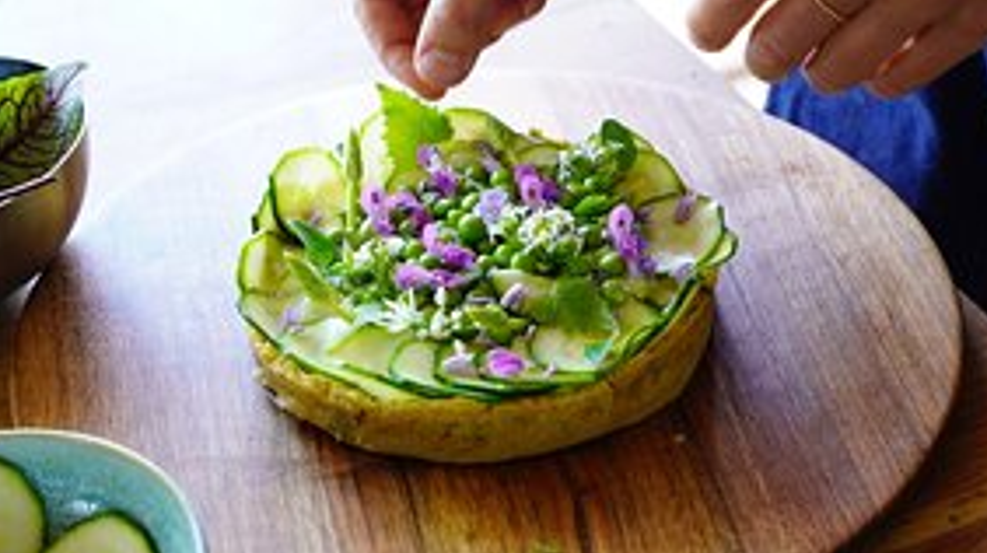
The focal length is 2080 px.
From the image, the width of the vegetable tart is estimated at 0.20 m.
